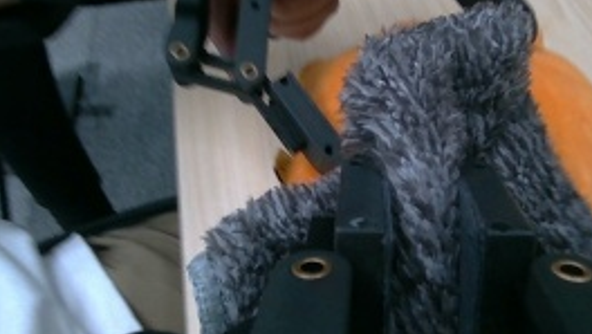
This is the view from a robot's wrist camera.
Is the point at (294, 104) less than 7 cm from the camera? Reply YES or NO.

NO

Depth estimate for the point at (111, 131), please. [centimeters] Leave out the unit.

135.2

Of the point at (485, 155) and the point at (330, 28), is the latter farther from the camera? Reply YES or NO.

YES

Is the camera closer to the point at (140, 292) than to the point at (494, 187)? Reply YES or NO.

NO

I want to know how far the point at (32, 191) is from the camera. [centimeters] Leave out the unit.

52.8

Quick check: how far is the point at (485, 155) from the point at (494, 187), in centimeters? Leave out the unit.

1.5

